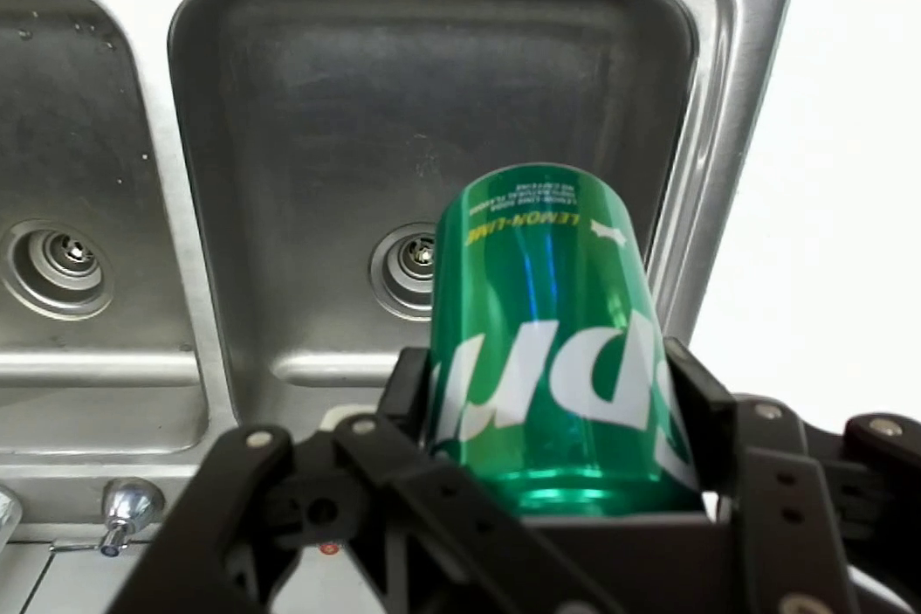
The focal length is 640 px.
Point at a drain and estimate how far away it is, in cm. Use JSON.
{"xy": [54, 273], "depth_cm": 68.5}
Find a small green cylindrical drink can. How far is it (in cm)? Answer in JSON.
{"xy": [555, 417], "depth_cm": 12.3}
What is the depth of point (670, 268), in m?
0.52
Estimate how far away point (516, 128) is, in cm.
58.0
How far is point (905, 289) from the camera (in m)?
0.53
